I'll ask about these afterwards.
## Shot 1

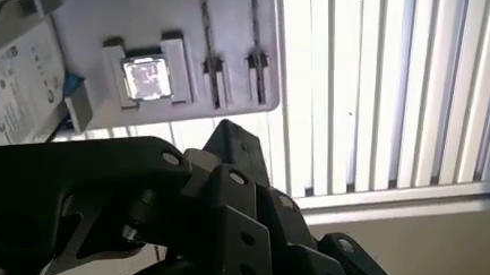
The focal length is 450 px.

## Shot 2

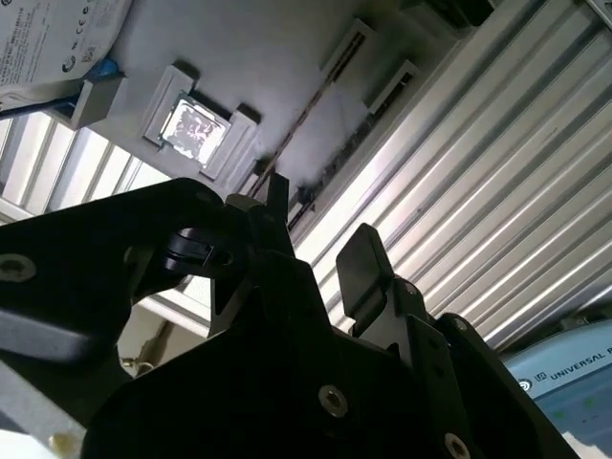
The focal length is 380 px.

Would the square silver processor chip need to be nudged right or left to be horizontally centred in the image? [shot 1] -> Right
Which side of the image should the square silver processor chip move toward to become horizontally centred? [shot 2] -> Right
